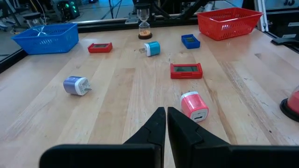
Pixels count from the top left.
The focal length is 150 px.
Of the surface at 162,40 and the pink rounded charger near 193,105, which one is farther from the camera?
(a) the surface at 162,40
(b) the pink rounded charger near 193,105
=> a
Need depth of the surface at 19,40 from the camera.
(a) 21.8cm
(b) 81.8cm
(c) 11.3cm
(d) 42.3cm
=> d
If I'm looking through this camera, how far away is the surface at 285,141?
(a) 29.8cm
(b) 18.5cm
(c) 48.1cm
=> b
